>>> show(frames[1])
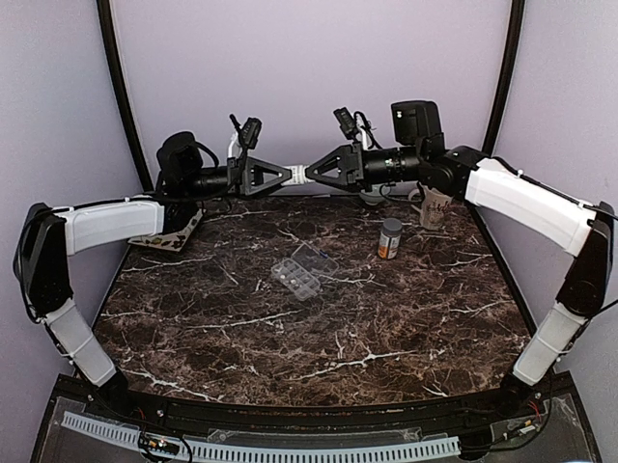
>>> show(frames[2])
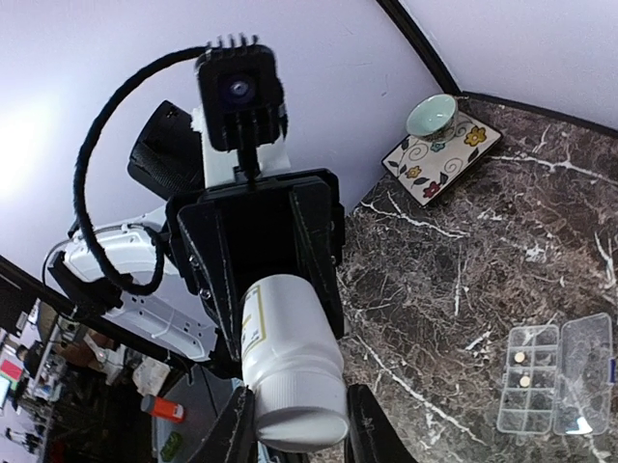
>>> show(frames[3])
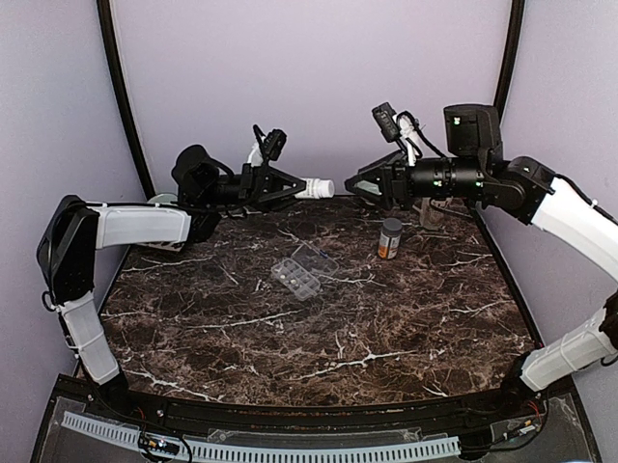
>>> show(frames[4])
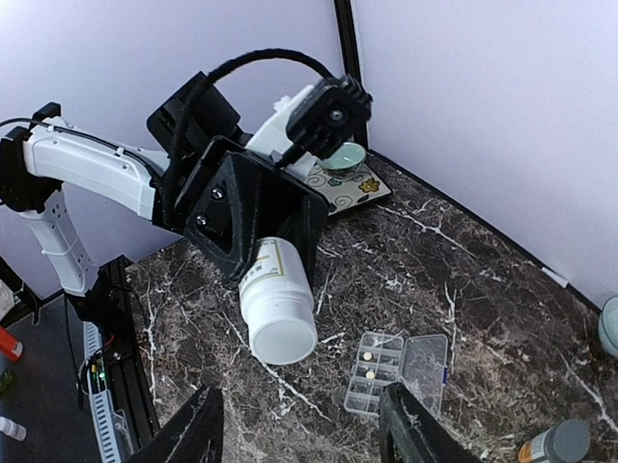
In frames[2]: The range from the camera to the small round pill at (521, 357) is 31.5 centimeters.
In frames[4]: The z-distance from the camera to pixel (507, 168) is 52.4 centimeters.
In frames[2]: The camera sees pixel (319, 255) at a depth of 13.8 centimeters.
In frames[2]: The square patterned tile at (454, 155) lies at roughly 57.3 centimeters from the camera.
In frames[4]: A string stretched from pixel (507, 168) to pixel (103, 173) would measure 63.4 centimeters.
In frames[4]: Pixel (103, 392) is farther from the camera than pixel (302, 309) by 34.7 centimeters.
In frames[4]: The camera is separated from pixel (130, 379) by 49.6 centimeters.
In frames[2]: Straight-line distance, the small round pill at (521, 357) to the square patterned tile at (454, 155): 39.5 centimeters.
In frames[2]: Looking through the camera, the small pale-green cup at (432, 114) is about 61.0 centimeters away.
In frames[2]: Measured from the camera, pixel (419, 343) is 43.9 centimeters away.
